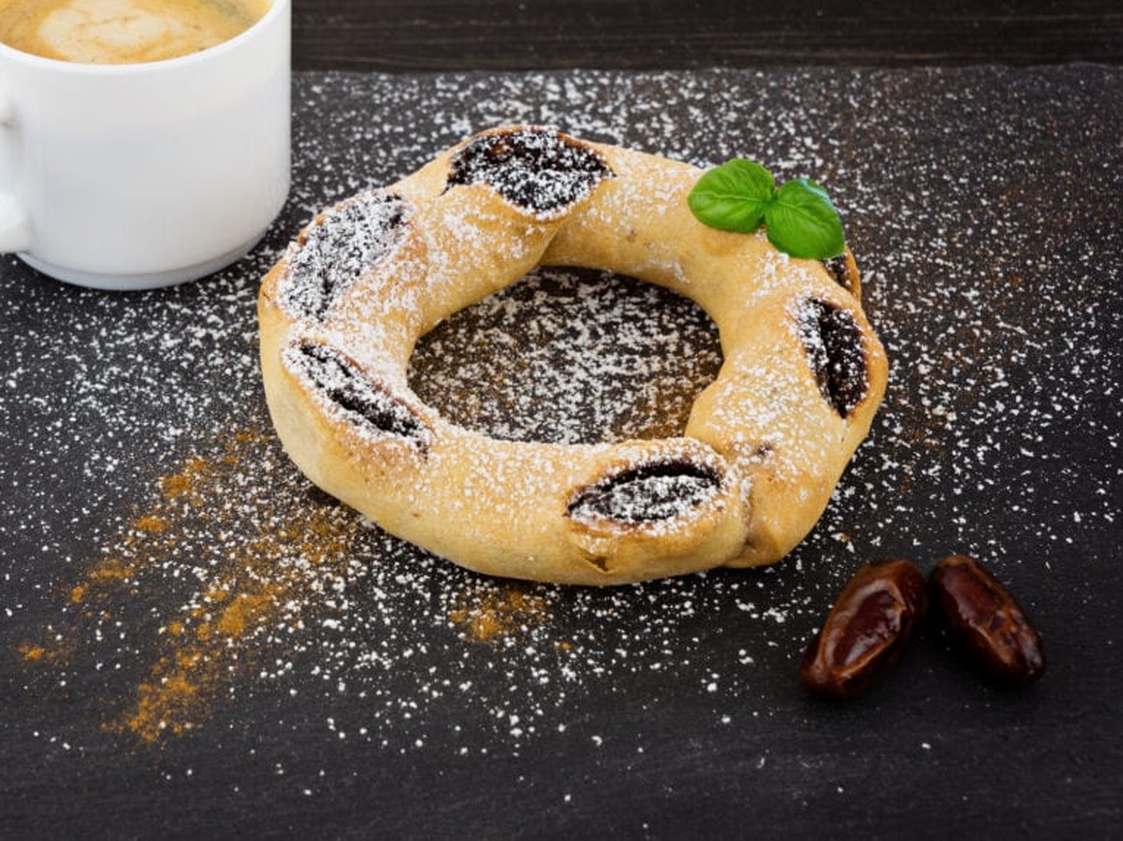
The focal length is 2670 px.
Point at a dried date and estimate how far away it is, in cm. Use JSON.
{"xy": [865, 630], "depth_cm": 61.1}
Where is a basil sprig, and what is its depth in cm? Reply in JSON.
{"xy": [769, 207], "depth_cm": 68.4}
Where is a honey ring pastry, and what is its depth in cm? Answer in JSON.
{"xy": [533, 483], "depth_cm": 62.5}
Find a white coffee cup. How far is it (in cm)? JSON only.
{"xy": [112, 122], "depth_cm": 68.0}
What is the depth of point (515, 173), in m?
0.70
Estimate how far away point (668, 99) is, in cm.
80.3
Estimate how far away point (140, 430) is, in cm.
68.0
